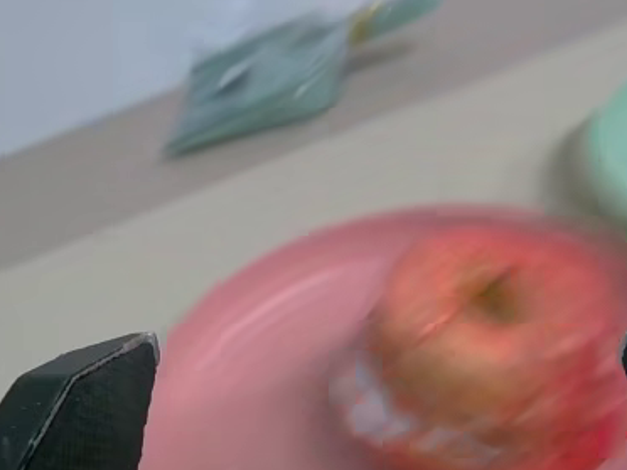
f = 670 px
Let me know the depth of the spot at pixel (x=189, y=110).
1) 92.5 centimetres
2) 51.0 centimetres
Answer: 2
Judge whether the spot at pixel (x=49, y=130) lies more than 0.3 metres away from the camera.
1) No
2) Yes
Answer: 2
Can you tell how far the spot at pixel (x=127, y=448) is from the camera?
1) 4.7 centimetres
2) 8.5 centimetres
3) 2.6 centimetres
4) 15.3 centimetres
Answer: 2
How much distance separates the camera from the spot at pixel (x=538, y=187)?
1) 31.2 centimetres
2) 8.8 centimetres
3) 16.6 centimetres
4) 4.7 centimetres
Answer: 1
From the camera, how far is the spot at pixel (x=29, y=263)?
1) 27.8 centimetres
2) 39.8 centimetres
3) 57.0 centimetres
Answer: 2
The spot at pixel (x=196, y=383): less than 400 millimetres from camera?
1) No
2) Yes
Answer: 2
